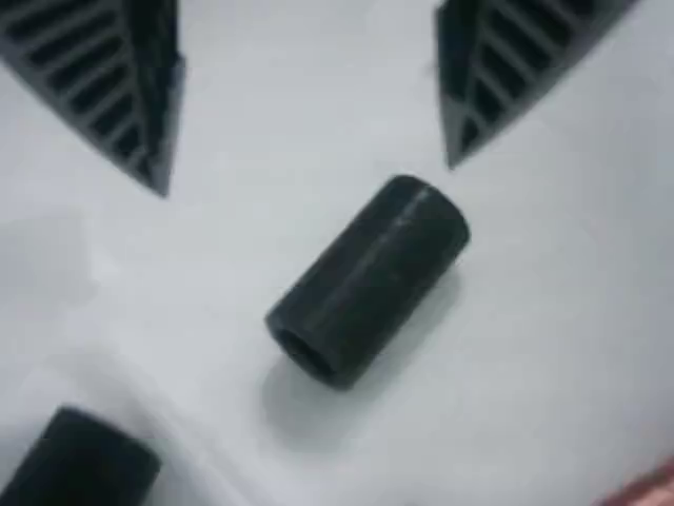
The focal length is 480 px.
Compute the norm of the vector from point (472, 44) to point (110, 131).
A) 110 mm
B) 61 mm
B
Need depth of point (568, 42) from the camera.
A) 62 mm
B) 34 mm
A
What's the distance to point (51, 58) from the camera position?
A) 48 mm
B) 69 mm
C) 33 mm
B
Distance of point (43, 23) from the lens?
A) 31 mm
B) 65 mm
B
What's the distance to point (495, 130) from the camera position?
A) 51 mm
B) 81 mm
B
